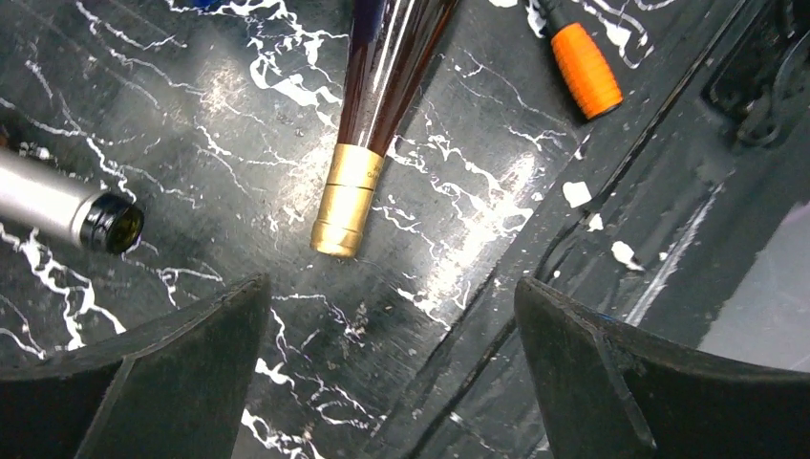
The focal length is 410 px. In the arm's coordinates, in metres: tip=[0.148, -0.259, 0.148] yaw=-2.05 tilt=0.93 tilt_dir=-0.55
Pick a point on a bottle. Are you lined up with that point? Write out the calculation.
Bottle: at (79, 214)
Spot straight below the gripper: (374, 270)
Error right in the image ≈ -0.134 m
Error up in the image ≈ 0.027 m
Image right, in the arm's axes = (cos(yaw), sin(yaw)) = (cos(-2.05), sin(-2.05)) = (-0.461, -0.887)
Image up, in the arm's axes = (-sin(yaw), cos(yaw)) = (0.887, -0.461)
Move = error right · image right + error up · image up = -0.134 · (-0.461, -0.887) + 0.027 · (0.887, -0.461) = (0.086, 0.106) m
Goal = tip + move = (0.148, -0.259) + (0.086, 0.106) = (0.234, -0.153) m
Length of the move = √(0.086² + 0.106²) = 0.136 m
Lined up (within 0.02 m)? 0.136 ≥ 0.02, so no
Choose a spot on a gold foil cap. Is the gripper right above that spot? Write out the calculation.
Gold foil cap: at (355, 167)
Spot straight below the gripper: (374, 270)
Error right in the image ≈ -0.013 m
Error up in the image ≈ 0.061 m
Image right, in the arm's axes = (cos(yaw), sin(yaw)) = (cos(-2.05), sin(-2.05)) = (-0.461, -0.887)
Image up, in the arm's axes = (-sin(yaw), cos(yaw)) = (0.887, -0.461)
Move = error right · image right + error up · image up = -0.013 · (-0.461, -0.887) + 0.061 · (0.887, -0.461) = (0.060, -0.017) m
Goal = tip + move = (0.148, -0.259) + (0.060, -0.017) = (0.208, -0.276) m
Length of the move = √(0.060² + (-0.017)²) = 0.062 m
Lined up (within 0.02 m)? 0.062 ≥ 0.02, so no
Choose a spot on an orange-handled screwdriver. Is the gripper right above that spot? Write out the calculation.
Orange-handled screwdriver: at (586, 71)
Spot straight below the gripper: (374, 270)
Error right in the image ≈ 0.139 m
Error up in the image ≈ 0.132 m
Image right, in the arm's axes = (cos(yaw), sin(yaw)) = (cos(-2.05), sin(-2.05)) = (-0.461, -0.887)
Image up, in the arm's axes = (-sin(yaw), cos(yaw)) = (0.887, -0.461)
Move = error right · image right + error up · image up = 0.139 · (-0.461, -0.887) + 0.132 · (0.887, -0.461) = (0.053, -0.184) m
Goal = tip + move = (0.148, -0.259) + (0.053, -0.184) = (0.201, -0.443) m
Length of the move = √(0.053² + (-0.184)²) = 0.191 m
Lined up (within 0.02 m)? 0.191 ≥ 0.02, so no
